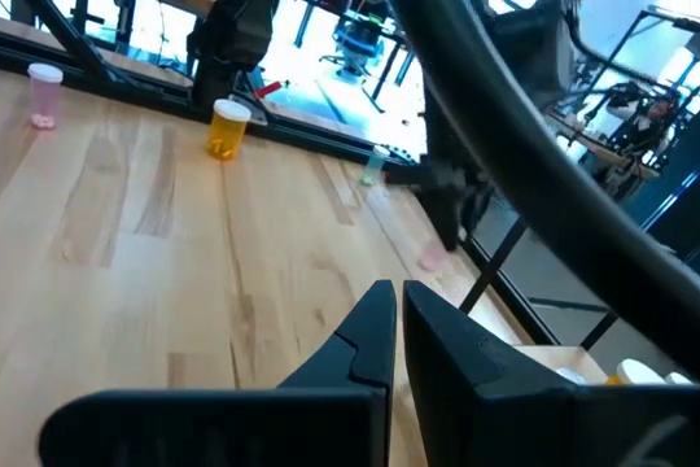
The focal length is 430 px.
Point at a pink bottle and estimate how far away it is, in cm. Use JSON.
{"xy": [46, 75], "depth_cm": 42.5}
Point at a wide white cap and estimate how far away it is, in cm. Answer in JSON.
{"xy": [630, 365], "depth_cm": 32.1}
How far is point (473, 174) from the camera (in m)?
0.394
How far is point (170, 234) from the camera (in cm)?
39.4
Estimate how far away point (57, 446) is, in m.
0.035
